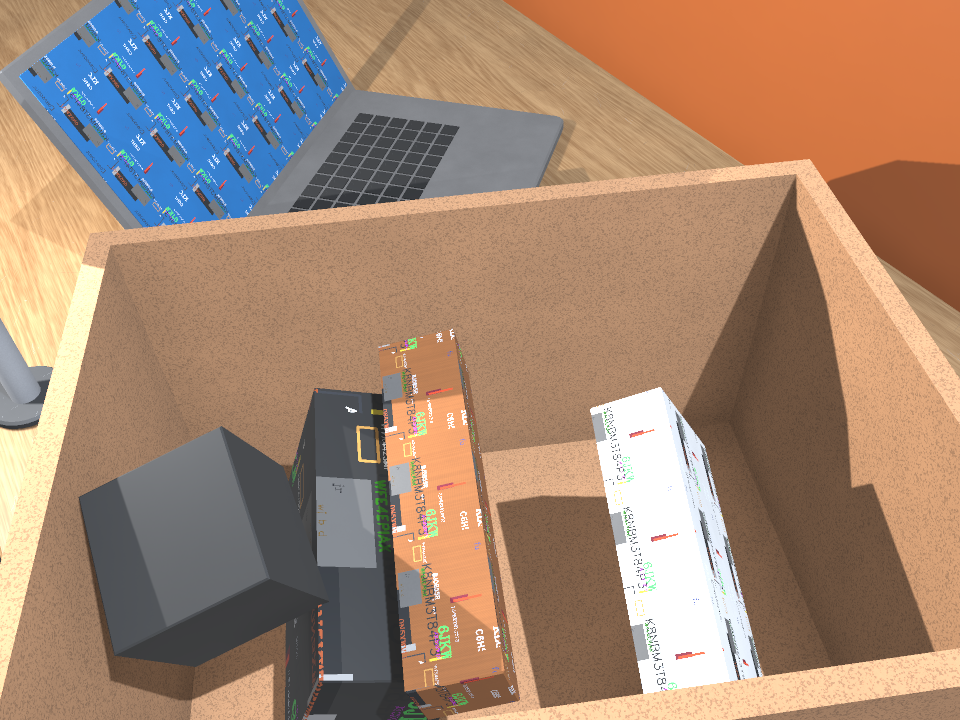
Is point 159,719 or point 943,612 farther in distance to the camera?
point 159,719

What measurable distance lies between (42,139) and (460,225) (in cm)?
66.7

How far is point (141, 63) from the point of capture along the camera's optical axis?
28.91 inches

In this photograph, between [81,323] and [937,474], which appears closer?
[937,474]

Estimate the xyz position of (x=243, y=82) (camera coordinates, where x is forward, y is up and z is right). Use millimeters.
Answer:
(835, 259, -220)

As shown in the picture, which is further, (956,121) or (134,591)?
(956,121)

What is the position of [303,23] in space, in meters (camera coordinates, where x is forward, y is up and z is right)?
(0.922, 0.346, -0.182)

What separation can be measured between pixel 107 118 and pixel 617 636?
540 millimetres

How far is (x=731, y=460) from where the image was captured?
63.2cm

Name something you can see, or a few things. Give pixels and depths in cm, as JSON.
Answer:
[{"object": "laptop", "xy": [250, 117], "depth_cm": 83.7}]

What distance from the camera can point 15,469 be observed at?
2.132 feet

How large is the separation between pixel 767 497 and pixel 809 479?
73 mm

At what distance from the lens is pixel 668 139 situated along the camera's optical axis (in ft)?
3.015

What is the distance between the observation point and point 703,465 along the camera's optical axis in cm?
49.1

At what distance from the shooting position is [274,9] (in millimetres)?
885

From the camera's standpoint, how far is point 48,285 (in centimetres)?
79.0

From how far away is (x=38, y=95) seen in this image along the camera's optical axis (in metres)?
0.650

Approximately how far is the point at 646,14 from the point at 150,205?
531mm
